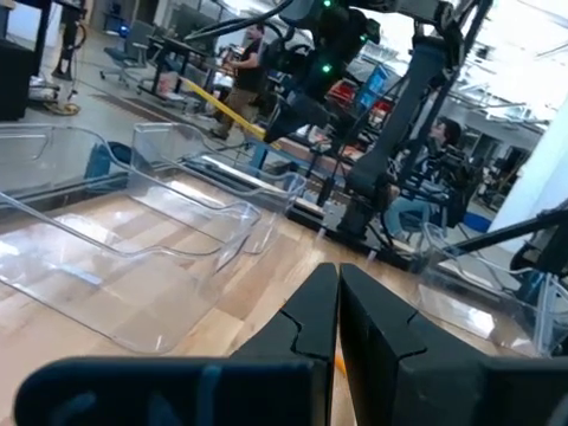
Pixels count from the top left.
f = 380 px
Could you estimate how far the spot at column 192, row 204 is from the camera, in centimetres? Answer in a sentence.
The depth of the spot at column 192, row 204 is 65.0 cm.
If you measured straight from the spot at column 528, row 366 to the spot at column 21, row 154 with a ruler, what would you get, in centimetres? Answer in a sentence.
Measured point to point, the spot at column 528, row 366 and the spot at column 21, row 154 are 49.0 cm apart.
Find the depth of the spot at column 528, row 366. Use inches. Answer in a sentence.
Measured from the camera, the spot at column 528, row 366 is 1.4 in away.
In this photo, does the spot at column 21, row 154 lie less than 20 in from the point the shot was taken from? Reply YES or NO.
YES
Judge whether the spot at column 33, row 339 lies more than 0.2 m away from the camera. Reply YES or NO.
YES
